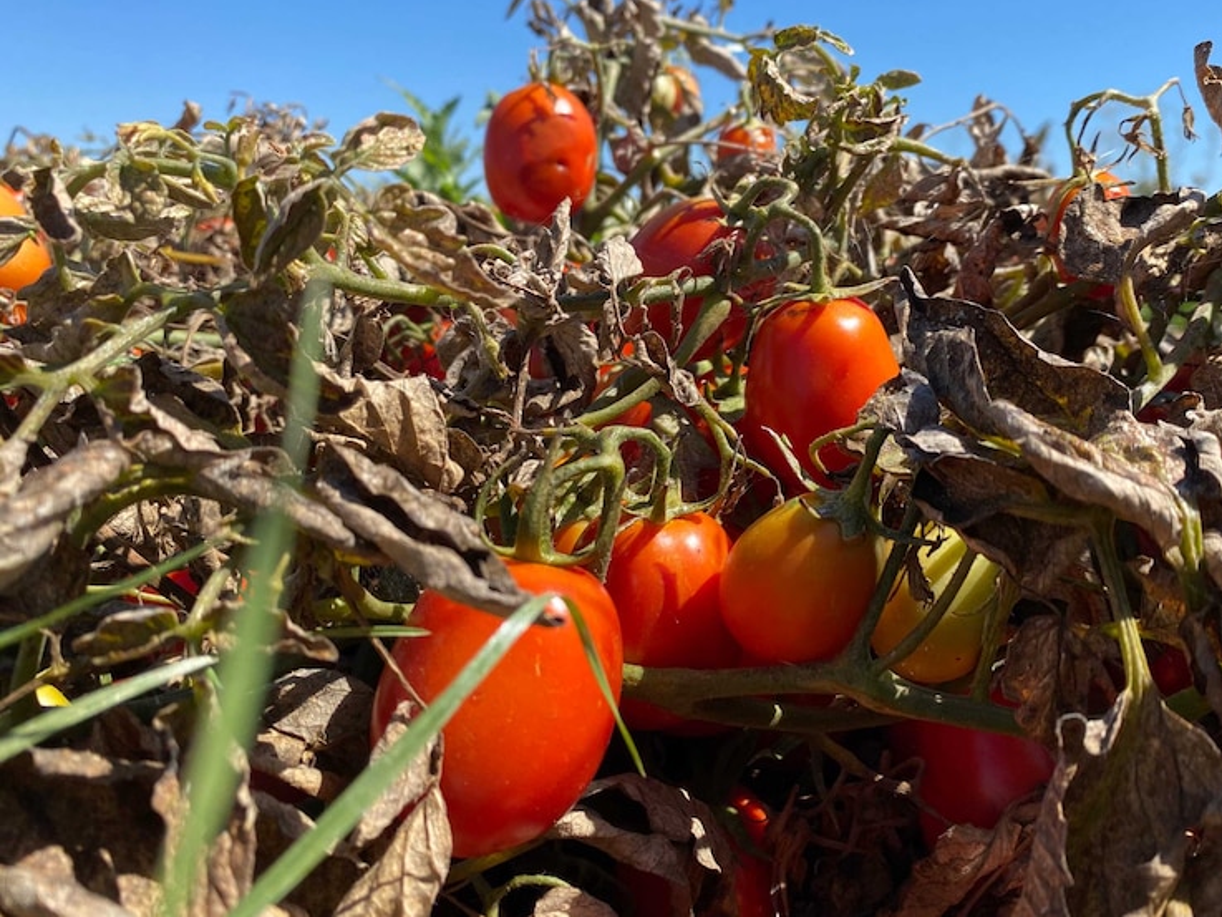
Which one's nearer, the yellow tomato at (952,624) or the brown leaf at (413,529)?
the brown leaf
How much distance separates the camera from the ripe tomato at (511,710)?
42.0 centimetres
Tell me the distance from the viewpoint to the curled dry leaf at (1063,458).
38.4 centimetres
Wider than 8 centimetres? I mean the ripe tomato at (511,710).
no
